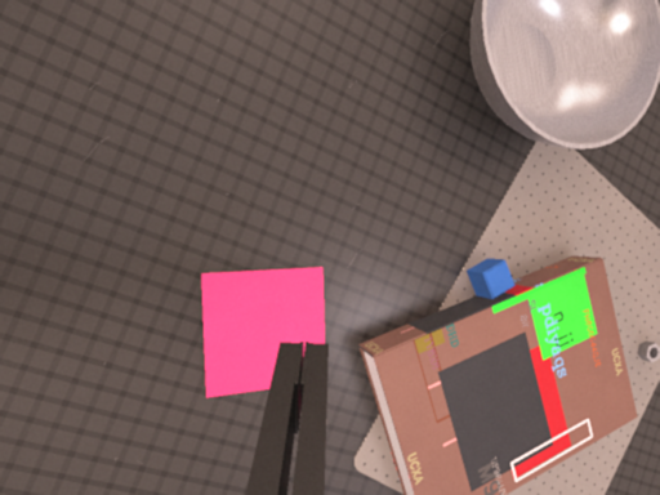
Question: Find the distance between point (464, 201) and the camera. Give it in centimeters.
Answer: ~30.6 cm.

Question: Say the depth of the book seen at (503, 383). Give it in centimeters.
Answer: ~28.7 cm.

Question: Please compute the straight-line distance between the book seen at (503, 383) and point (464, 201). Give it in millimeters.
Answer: ~140 mm.

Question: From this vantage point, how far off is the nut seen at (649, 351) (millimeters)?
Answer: ~355 mm.

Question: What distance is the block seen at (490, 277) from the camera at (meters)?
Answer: ~0.288 m.

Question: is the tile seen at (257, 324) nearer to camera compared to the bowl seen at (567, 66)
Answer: Yes.

